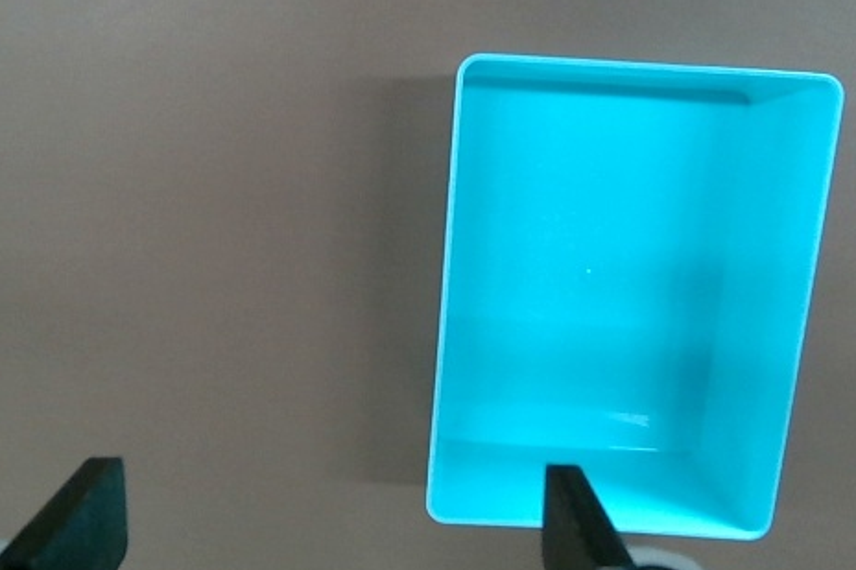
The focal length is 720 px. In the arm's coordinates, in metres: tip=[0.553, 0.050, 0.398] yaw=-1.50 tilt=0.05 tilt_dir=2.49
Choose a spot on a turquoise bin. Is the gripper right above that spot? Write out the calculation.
Turquoise bin: at (639, 203)
Where the gripper would land: (385, 215)
Offset right in the image ≈ 0.197 m
Offset up in the image ≈ 0.006 m
Image right, in the arm's axes = (cos(yaw), sin(yaw)) = (cos(-1.50), sin(-1.50)) = (0.071, -0.997)
Image up, in the arm's axes = (-sin(yaw), cos(yaw)) = (0.997, 0.071)
Move = offset right × image right + offset up × image up = 0.197 × (0.071, -0.997) + 0.006 × (0.997, 0.071) = (0.020, -0.196) m
Goal = tip + move = (0.553, 0.050) + (0.020, -0.196) = (0.573, -0.146) m
Distance to move = √(0.020² + (-0.196)²) = 0.197 m
Lined up (within 0.02 m)? 0.197 ≥ 0.02, so no
